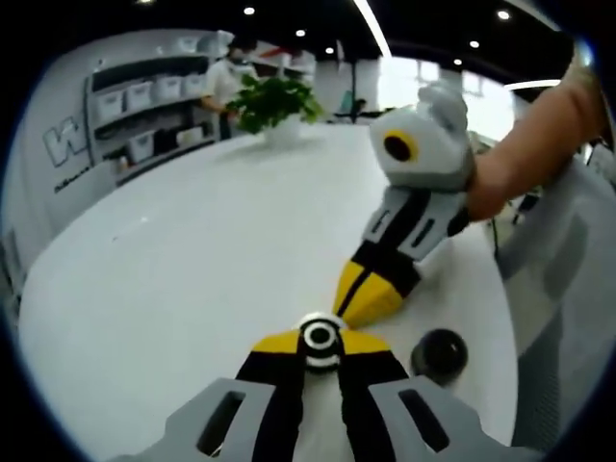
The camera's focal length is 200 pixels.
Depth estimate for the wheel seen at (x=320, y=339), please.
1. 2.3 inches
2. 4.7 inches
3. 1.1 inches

2. 4.7 inches

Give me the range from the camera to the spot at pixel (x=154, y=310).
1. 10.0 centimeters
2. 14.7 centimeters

2. 14.7 centimeters

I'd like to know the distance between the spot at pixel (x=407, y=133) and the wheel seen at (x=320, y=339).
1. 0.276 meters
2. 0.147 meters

2. 0.147 meters

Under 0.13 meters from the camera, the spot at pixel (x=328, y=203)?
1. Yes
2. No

2. No

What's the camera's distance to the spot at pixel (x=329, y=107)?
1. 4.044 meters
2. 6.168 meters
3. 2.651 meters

1. 4.044 meters

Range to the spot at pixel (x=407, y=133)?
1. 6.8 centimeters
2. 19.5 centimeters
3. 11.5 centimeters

3. 11.5 centimeters

